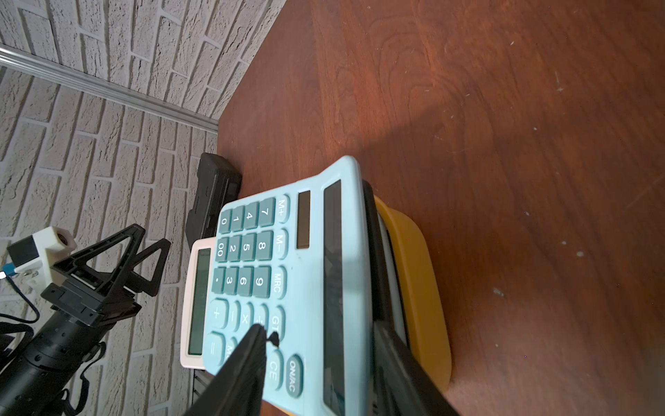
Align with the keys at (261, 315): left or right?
left
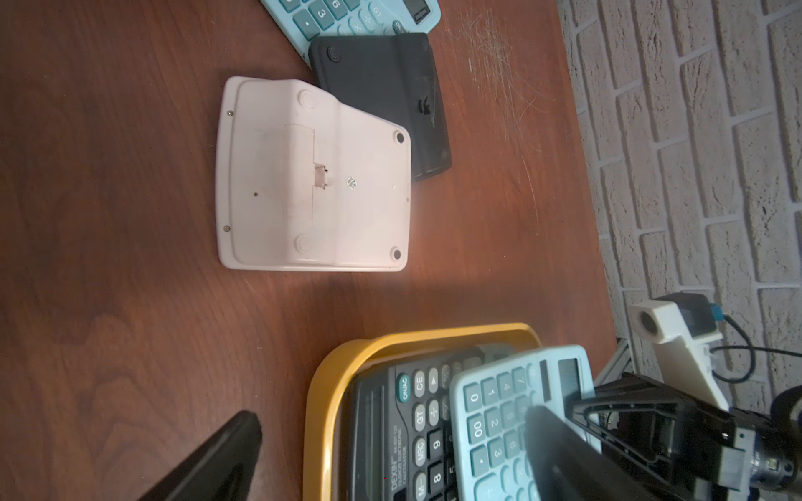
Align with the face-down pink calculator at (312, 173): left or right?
left
